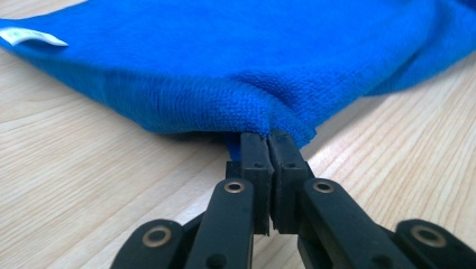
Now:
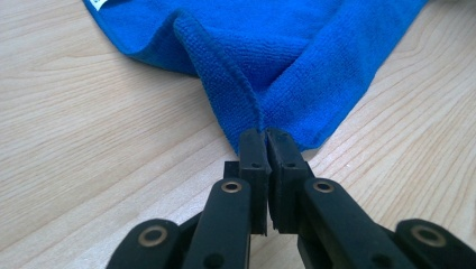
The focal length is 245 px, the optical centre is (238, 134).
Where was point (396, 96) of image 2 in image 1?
[355, 134]
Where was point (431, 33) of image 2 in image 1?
hidden
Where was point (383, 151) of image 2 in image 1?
hidden
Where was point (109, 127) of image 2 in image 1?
[14, 214]
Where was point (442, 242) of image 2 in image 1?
on the gripper
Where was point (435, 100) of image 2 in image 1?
[397, 133]
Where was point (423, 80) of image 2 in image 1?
[384, 109]
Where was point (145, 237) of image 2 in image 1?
on the gripper
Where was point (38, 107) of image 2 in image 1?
out of view
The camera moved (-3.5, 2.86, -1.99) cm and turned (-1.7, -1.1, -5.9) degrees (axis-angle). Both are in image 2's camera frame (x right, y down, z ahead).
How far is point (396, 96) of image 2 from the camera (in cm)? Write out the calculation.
Match in image 1: (355, 134)
Lens distortion: small
With the camera's turn undone = (355, 134) rotated by (1.7, 1.1, 5.9) degrees = (361, 139)
Disparity in y = 139 − 96 = 43 px
Pixels from centre = 139 − 134 = 5 px
Depth = (focal length × move down − pixels from centre × move ahead) ÷ disparity = (245 × 2.86 − 5 × (-1.99)) ÷ 43 = (700.7 − (-9.95)) ÷ 43 = 710.65 ÷ 43 = 16.5 cm
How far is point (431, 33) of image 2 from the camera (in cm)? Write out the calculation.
Match in image 1: hidden, so can't triangulate
Depth by eye ≈ 20.3 cm
